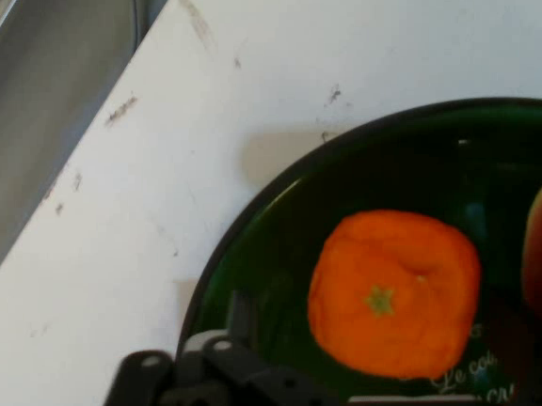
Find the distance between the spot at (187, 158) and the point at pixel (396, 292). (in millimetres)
About 98 millimeters.
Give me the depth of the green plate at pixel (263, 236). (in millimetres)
About 202 millimeters.
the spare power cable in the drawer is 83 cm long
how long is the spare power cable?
83 cm
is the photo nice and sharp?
no, it's a bit soft and grainy
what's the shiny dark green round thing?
it's a dish or plate.
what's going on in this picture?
a wrinkly orange fruit sits in a dark green dish on a scuffed white surface, with part of a black gripper at the bottom edge.
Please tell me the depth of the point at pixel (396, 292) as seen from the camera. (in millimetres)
About 185 millimeters.
